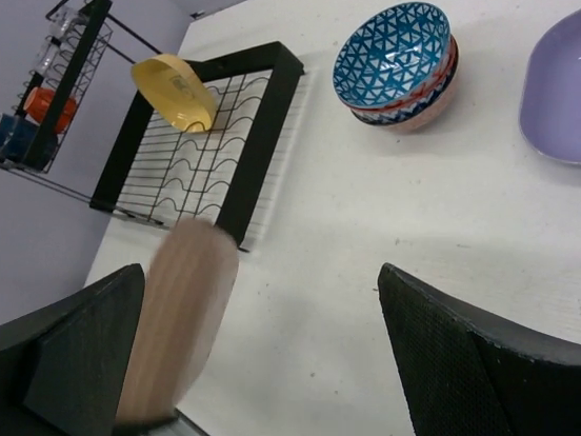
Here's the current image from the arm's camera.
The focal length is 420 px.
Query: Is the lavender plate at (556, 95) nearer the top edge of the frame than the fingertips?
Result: yes
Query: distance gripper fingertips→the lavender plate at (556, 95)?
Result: 34.8 centimeters
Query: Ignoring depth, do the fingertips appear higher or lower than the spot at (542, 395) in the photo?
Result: higher
